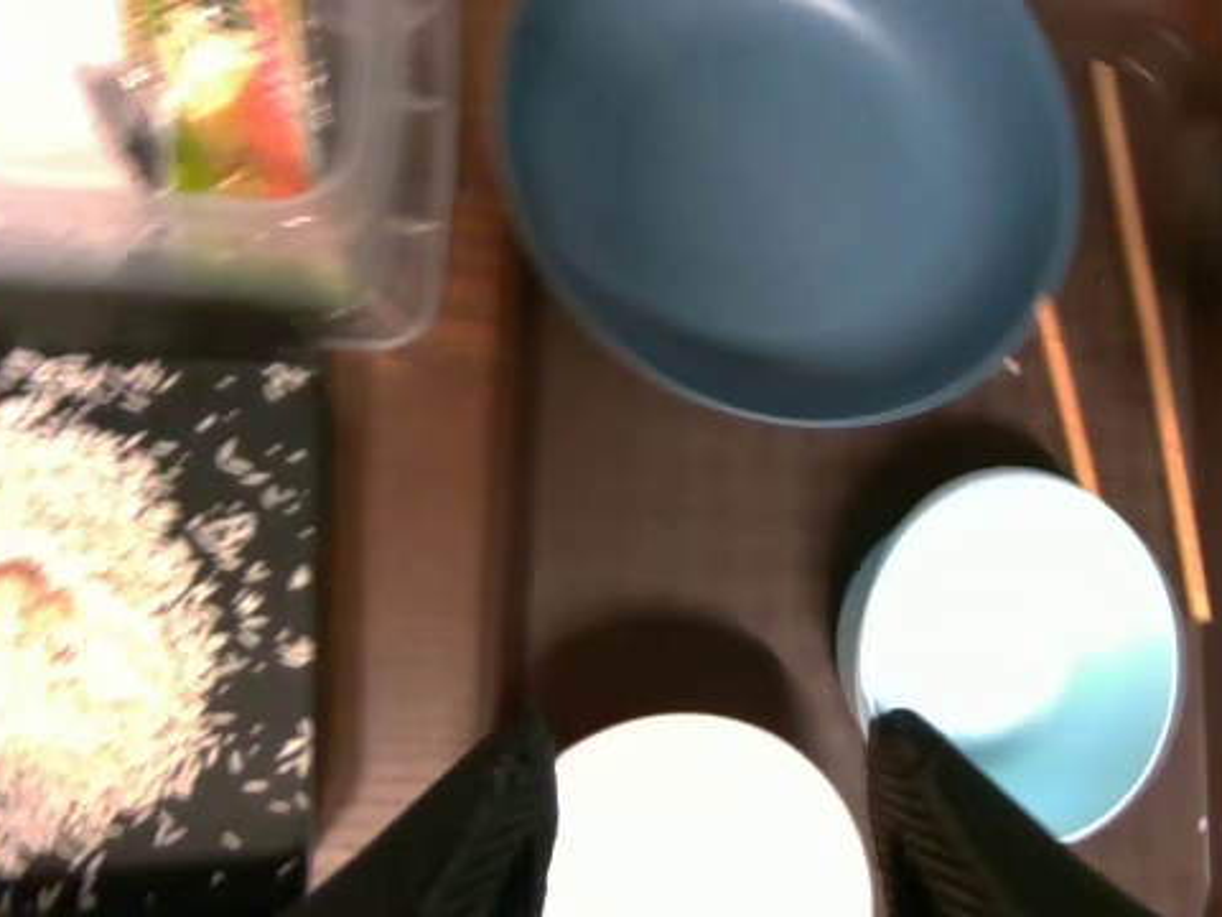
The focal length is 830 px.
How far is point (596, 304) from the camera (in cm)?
26.7
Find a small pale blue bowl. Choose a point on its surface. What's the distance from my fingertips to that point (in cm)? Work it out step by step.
Where the fingertips would meet: at (694, 753), depth ≈ 9.5 cm
Small pale blue bowl: at (1011, 625), depth ≈ 30.3 cm
Ahead = object depth - fingertip depth = 30.3 - 9.5 = 20.8 cm
Right of the fingertips ≈ 11.4 cm
Down from the fingertips ≈ 2.7 cm
Total distance = √(ahead² + right² + down²) = √(20.8² + 11.4² + 2.7²) = 23.9 cm
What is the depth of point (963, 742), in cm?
29.4
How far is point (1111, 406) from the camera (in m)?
0.340
